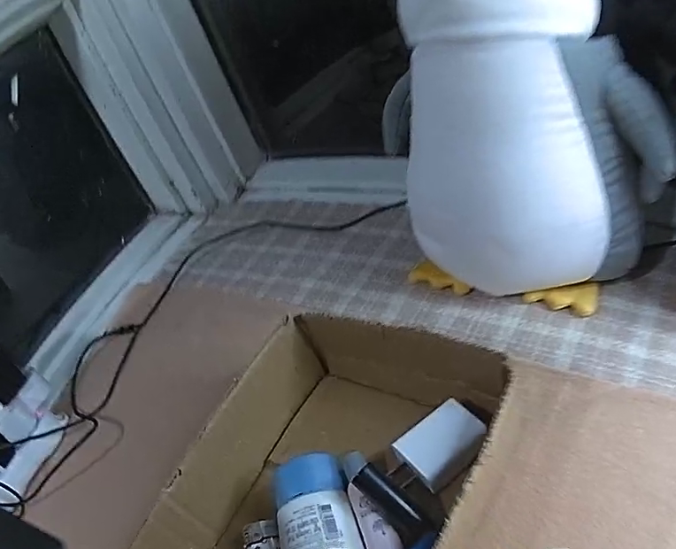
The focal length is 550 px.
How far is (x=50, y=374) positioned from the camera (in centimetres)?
55.1

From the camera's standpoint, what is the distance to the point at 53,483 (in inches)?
17.51

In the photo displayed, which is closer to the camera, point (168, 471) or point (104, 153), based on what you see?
point (168, 471)

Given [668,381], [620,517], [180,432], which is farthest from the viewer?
[180,432]

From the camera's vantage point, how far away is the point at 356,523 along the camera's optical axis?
28.3 centimetres

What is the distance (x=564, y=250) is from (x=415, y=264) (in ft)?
0.506

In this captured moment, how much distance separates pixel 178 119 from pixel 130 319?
238 mm

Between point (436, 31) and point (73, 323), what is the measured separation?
498mm

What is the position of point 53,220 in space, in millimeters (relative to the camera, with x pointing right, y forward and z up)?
(-340, 592, 85)

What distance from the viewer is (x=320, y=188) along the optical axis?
2.037 feet

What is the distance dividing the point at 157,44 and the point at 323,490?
20.35 inches

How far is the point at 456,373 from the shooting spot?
0.316m

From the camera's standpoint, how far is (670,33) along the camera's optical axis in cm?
32.6

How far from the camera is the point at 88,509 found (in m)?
0.403

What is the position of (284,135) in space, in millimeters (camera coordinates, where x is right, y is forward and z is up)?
(-69, 659, 173)

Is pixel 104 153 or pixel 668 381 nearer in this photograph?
pixel 668 381

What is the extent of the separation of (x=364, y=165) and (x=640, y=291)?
0.325 m

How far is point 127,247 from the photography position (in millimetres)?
663

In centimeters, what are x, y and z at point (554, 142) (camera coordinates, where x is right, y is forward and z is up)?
(12.6, 31.1, 8.7)

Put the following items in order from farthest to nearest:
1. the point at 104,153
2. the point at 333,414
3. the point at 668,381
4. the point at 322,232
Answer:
the point at 104,153 > the point at 322,232 > the point at 333,414 > the point at 668,381

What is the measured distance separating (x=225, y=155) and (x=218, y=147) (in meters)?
0.015

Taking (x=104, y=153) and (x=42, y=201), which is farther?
(x=104, y=153)

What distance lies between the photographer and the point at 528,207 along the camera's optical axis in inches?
13.12
